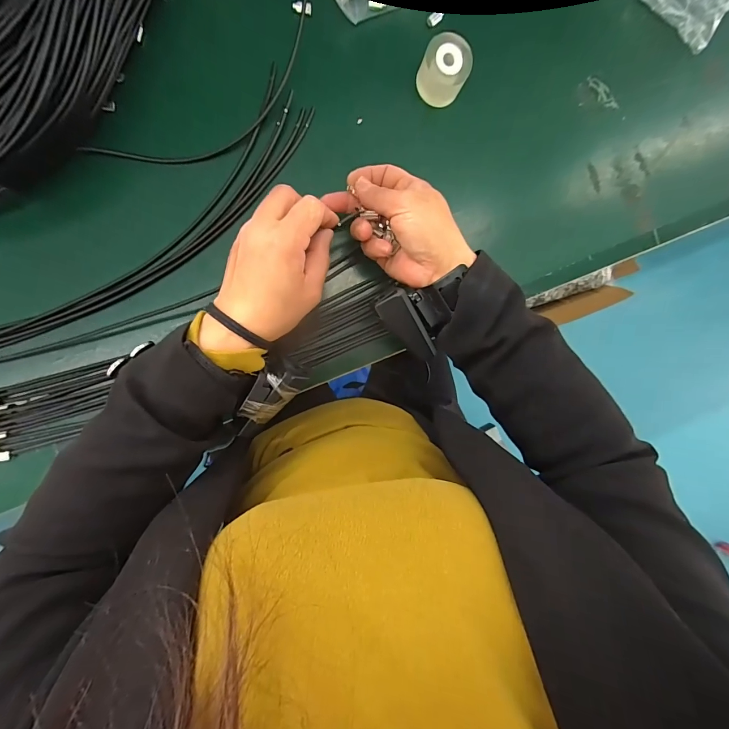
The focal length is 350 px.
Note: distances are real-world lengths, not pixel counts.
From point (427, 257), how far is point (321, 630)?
0.244 meters

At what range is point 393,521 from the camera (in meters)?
0.182

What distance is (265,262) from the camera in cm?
24.0

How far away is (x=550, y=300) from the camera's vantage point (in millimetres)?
912

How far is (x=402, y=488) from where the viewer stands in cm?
20.8

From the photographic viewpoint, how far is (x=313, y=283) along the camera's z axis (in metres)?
0.269

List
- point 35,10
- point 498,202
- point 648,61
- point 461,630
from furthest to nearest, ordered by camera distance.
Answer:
point 498,202
point 648,61
point 35,10
point 461,630

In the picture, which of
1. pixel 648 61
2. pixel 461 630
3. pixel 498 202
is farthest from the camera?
pixel 498 202

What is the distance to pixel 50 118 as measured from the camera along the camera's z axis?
0.929 ft

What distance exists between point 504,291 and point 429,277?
58 mm

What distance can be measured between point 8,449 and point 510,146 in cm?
70.0

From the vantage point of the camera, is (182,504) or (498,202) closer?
(182,504)

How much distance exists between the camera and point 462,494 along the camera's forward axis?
206mm

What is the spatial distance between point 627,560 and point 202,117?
1.828ft

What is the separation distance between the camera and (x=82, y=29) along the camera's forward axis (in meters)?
0.273

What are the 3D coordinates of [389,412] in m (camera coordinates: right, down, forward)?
(0.029, 0.056, 0.405)

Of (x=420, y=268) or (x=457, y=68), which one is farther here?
(x=457, y=68)

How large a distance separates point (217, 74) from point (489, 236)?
428mm

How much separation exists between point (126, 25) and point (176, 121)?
3.52 inches

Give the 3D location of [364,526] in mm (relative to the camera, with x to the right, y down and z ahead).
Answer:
(0, 83, 182)

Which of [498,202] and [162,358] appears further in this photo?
[498,202]

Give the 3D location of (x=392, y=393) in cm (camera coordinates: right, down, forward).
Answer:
(4.1, 4.2, 51.0)

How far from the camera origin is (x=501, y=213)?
1.816 ft
